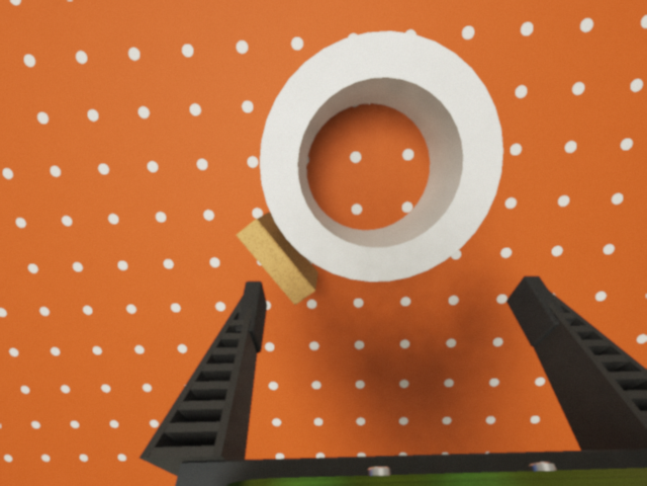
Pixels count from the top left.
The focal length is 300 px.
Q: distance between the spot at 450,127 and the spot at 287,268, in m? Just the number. 0.107
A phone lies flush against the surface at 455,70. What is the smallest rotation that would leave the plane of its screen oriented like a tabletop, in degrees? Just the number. 0
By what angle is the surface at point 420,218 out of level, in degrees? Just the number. 90
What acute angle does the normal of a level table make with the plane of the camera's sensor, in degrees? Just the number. 77
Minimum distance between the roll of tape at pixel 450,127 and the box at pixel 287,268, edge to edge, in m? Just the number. 0.010
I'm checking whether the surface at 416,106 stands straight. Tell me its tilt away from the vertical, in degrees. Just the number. 0
